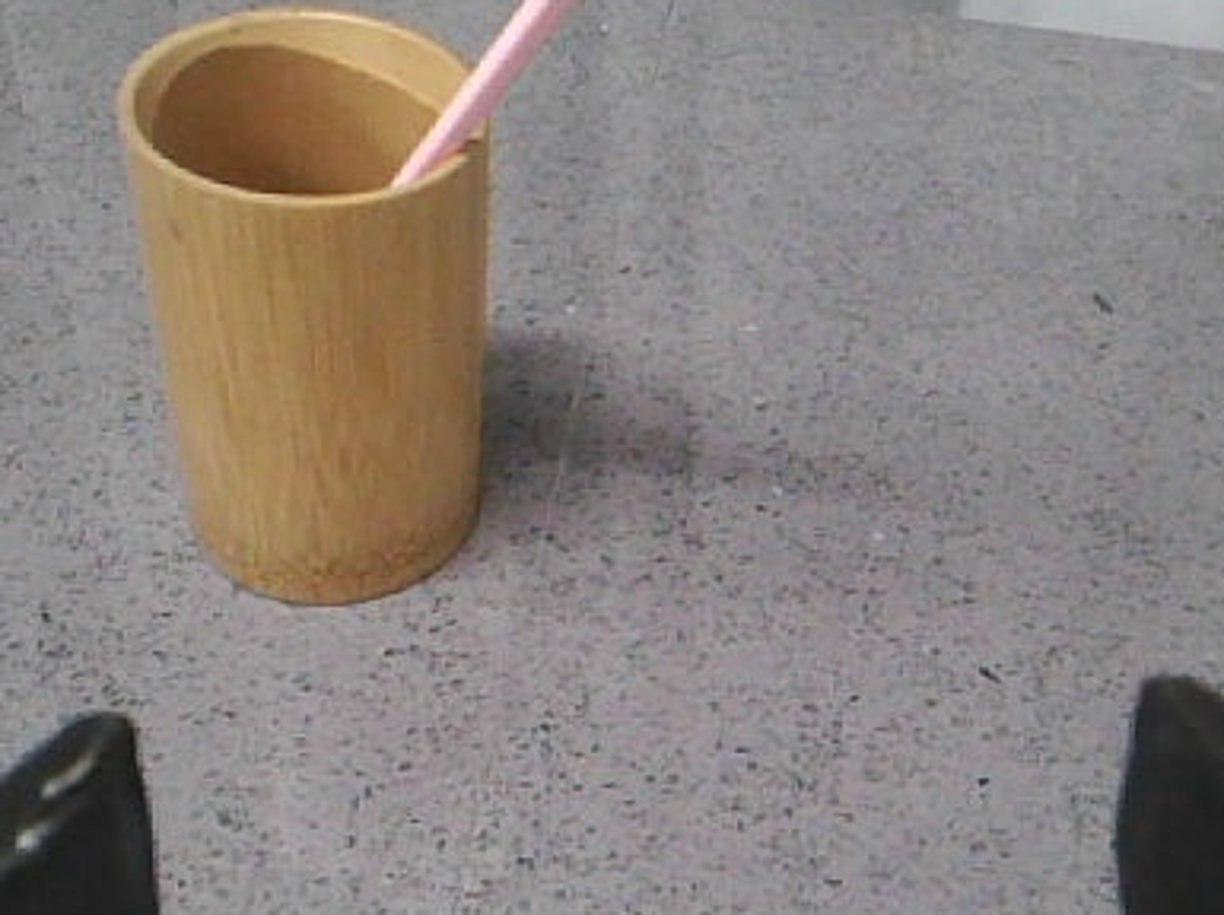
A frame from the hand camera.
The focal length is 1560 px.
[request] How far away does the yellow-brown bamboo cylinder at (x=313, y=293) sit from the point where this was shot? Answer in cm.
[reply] 33.3 cm
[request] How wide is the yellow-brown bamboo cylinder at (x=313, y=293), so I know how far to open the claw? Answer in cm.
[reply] 7.5 cm
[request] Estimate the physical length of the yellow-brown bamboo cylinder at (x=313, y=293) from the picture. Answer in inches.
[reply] 5.8 in
